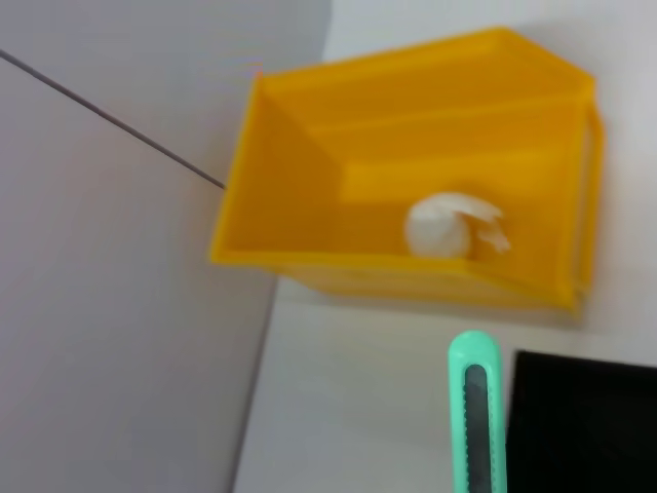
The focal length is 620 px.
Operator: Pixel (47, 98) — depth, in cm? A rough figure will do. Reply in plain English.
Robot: About 37 cm.
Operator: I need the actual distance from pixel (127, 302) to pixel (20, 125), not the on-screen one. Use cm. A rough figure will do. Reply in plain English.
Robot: My estimate is 13 cm.
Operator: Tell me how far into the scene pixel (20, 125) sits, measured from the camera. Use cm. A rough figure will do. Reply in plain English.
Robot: 36 cm.
